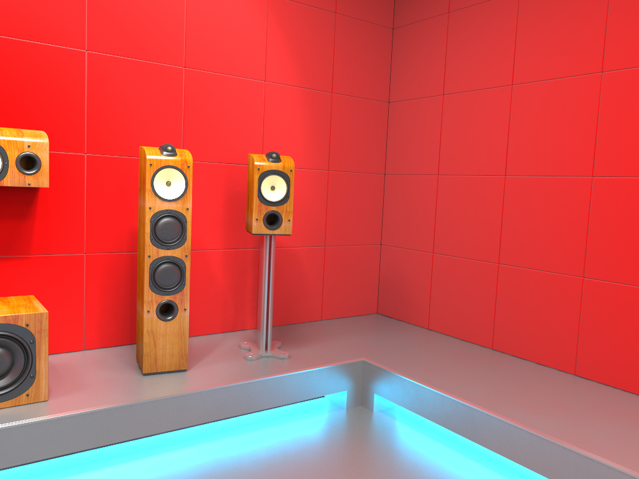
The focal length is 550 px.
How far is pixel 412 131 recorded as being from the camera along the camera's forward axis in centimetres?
369

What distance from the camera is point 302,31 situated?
11.2 ft

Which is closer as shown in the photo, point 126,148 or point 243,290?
point 126,148

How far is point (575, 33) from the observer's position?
276 cm

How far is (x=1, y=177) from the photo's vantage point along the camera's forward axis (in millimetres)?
2343

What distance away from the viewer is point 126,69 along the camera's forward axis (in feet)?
9.24

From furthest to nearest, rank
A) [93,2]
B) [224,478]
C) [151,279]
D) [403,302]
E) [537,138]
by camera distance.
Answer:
[403,302]
[537,138]
[93,2]
[151,279]
[224,478]

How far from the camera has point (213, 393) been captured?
241cm

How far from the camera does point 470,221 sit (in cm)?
331

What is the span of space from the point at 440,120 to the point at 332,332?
149cm

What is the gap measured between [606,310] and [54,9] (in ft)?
9.80

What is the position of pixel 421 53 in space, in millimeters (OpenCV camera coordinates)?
(666, -1215, 3610)

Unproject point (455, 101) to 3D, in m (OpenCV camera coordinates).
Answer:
(0.83, -0.84, 3.39)

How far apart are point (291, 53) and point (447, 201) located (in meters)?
1.33

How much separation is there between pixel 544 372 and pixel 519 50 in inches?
67.9

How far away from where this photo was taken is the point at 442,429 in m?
2.68

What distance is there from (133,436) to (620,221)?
2.36m

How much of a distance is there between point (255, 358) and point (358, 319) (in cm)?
116

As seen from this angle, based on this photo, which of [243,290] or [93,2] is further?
[243,290]

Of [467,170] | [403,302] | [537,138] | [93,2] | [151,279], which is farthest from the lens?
[403,302]

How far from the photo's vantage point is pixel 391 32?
3.82 metres

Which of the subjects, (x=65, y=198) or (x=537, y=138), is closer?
(x=65, y=198)

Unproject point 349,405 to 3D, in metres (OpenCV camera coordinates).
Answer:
(0.15, 0.86, 2.88)
